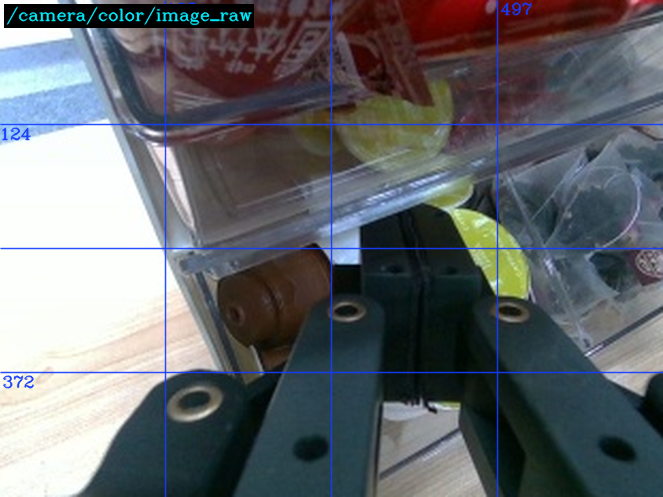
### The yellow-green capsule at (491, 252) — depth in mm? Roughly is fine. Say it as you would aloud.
One hundred eighty-one millimetres

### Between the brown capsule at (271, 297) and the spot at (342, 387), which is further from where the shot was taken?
The brown capsule at (271, 297)

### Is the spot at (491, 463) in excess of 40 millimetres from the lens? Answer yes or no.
Yes

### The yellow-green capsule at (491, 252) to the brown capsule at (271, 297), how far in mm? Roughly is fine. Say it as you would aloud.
Eighty-eight millimetres

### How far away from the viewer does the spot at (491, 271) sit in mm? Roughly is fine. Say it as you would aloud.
One hundred seventy-seven millimetres

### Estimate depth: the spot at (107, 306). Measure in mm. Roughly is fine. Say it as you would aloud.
Two hundred seventy-six millimetres

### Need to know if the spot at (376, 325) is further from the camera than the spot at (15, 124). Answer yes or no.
No

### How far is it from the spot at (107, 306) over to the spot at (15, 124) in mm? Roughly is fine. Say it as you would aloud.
One thousand three hundred seventy millimetres

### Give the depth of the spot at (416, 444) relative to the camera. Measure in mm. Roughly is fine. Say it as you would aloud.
Two hundred twenty-seven millimetres

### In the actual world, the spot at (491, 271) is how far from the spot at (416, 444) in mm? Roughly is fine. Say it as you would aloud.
One hundred four millimetres

